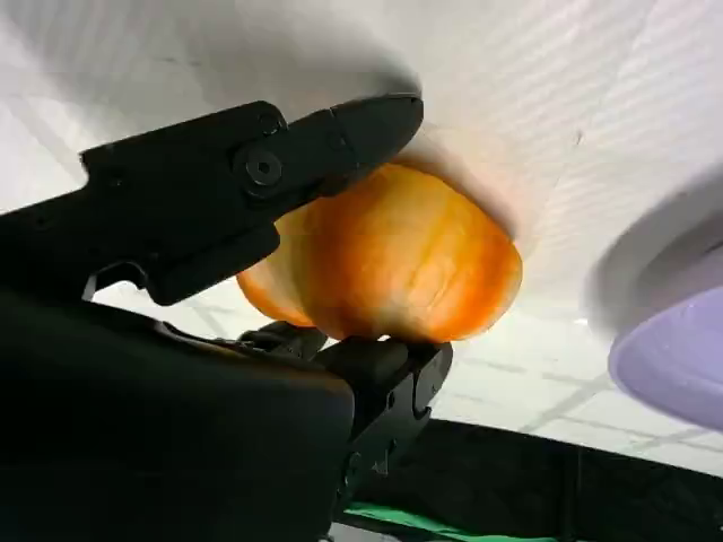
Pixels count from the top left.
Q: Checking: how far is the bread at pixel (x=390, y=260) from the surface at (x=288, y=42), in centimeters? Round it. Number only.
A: 6
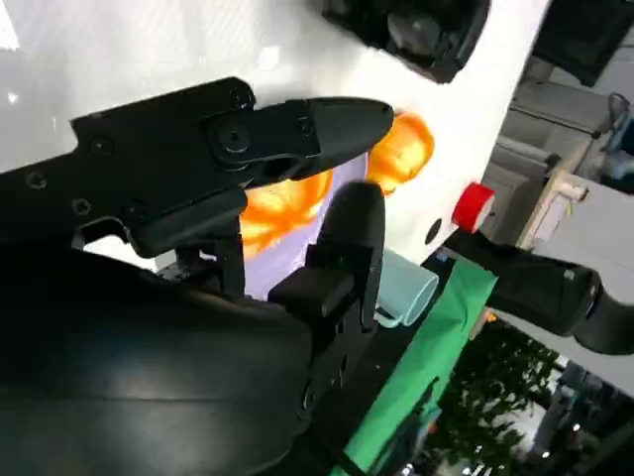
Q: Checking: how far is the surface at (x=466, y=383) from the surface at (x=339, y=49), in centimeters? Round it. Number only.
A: 475
